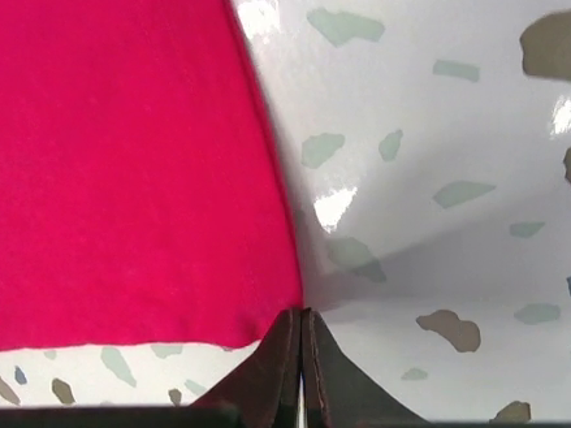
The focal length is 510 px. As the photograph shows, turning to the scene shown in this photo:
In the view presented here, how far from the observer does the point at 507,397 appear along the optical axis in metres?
0.149

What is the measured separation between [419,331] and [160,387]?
11.2 cm

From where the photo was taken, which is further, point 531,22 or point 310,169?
point 310,169

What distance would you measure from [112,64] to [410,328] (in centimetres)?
11.5

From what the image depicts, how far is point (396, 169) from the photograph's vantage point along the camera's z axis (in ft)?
0.440

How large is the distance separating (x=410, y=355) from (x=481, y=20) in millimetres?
96

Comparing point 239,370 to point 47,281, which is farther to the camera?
point 47,281

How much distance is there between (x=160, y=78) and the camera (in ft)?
0.476

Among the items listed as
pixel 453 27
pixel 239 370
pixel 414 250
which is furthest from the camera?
pixel 414 250

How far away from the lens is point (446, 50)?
118mm

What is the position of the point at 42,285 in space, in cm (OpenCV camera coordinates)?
(-9.5, 2.8, 20.1)

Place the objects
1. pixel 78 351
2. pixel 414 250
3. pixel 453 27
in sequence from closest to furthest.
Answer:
1. pixel 453 27
2. pixel 414 250
3. pixel 78 351

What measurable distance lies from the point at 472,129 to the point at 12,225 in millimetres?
162

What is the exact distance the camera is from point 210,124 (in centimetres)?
14.6

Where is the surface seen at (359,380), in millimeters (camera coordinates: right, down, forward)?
(13, 30, 90)

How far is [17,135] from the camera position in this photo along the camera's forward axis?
0.172m

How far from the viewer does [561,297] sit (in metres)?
0.131

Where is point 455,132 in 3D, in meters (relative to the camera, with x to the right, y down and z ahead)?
(0.042, -0.020, 0.125)

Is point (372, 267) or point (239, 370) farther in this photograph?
point (372, 267)

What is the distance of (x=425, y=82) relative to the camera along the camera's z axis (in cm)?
12.3

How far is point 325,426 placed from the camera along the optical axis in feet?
0.222

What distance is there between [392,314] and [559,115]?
71 millimetres

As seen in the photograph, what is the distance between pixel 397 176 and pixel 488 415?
3.30 inches
